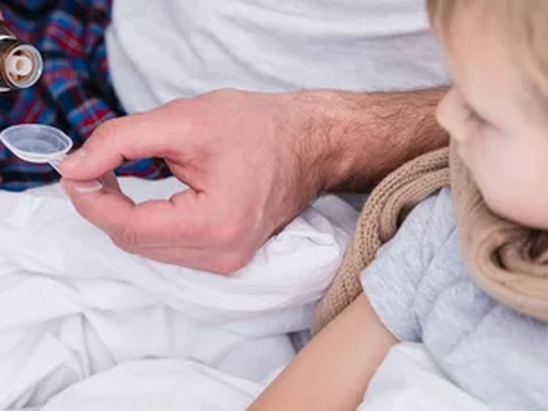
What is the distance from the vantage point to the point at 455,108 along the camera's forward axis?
81 cm

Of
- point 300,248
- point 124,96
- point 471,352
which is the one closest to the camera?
point 471,352

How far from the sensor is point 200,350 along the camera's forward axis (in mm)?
1103

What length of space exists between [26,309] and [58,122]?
0.28m

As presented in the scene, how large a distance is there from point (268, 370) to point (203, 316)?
0.29ft

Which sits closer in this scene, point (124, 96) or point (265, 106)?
point (265, 106)

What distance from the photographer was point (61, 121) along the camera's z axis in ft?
4.24

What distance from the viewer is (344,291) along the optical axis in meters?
1.03

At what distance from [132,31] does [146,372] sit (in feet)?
1.41

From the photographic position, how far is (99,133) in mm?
964

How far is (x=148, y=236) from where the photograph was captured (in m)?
0.98

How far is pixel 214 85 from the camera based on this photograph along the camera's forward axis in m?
1.23

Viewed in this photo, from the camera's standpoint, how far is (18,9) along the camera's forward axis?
141cm

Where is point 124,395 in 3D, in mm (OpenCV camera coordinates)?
(-130, 166, 1022)

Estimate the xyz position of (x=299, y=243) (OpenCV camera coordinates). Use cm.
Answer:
(2, 3, 106)

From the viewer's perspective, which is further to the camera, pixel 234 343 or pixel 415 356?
pixel 234 343

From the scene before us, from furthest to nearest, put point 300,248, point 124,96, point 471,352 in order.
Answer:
1. point 124,96
2. point 300,248
3. point 471,352

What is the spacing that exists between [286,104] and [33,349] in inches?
12.9

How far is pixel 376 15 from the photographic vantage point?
1.18 metres

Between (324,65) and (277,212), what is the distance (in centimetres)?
23

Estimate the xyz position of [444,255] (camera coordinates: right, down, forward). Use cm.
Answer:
(14, 4, 94)

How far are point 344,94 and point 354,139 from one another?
2.0 inches

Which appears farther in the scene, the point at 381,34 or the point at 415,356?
the point at 381,34
